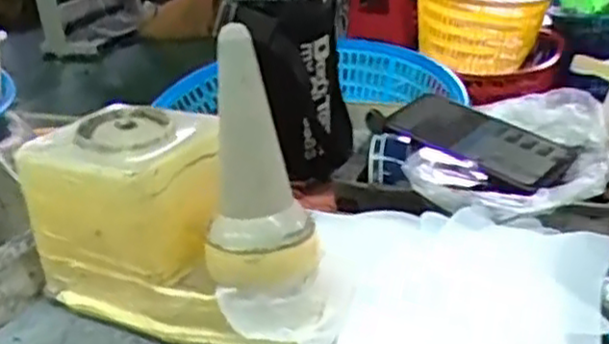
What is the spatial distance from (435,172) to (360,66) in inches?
31.20

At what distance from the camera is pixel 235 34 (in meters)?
0.426

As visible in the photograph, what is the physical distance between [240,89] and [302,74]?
0.709 ft

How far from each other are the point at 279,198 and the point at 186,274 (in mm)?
87

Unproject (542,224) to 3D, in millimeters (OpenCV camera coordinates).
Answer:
(174, 38, 532)

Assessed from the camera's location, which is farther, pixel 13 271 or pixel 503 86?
pixel 503 86

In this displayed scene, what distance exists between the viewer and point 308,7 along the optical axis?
65.2 centimetres

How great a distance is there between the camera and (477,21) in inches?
85.03

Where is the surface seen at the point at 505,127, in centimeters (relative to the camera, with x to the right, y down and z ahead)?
(17.9, -3.9, 65.0)

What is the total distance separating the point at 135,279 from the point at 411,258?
0.215 m

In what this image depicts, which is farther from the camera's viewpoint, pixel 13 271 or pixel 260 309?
pixel 13 271

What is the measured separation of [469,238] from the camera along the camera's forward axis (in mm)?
548

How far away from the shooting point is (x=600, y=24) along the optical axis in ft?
7.101

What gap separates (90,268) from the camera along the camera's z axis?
0.493 metres

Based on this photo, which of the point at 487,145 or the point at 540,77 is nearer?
the point at 487,145

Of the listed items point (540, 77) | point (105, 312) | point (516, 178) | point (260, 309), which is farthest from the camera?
point (540, 77)

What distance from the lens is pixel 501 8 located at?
81.20 inches

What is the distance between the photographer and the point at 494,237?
0.541 m

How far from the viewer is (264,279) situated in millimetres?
437

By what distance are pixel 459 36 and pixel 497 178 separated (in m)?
1.723

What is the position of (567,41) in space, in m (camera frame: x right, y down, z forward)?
(0.775, -0.383, 2.153)

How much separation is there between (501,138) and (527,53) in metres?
1.565

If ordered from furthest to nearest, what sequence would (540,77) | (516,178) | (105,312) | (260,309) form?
(540,77)
(516,178)
(105,312)
(260,309)
